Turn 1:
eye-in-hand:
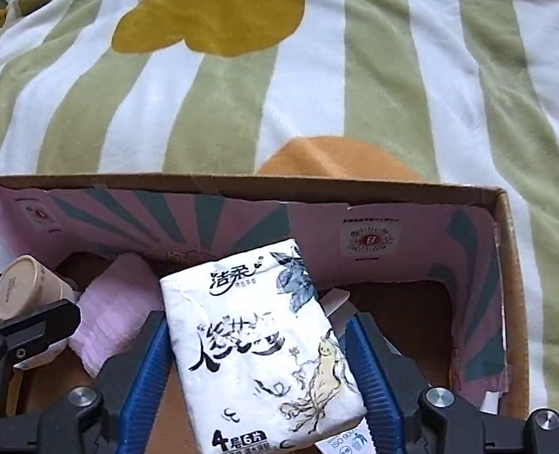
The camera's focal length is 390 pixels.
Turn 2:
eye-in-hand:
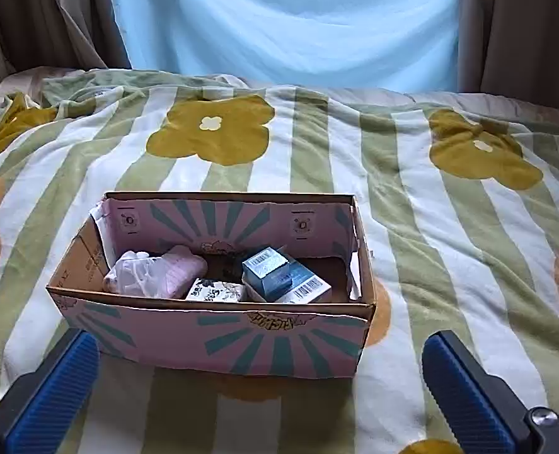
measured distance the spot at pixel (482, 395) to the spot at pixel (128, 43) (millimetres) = 1317
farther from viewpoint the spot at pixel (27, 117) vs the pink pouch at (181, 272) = spot at pixel (27, 117)
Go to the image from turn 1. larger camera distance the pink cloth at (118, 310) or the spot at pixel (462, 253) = pink cloth at (118, 310)
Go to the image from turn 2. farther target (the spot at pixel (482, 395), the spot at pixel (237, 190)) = spot at pixel (237, 190)
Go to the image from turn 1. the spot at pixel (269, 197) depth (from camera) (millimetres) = 175
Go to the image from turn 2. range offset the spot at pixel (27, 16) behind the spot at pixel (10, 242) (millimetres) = 419
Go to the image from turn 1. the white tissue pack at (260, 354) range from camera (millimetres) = 102
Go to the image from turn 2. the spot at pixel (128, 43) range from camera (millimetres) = 1096
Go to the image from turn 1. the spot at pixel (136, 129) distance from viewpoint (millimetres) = 308
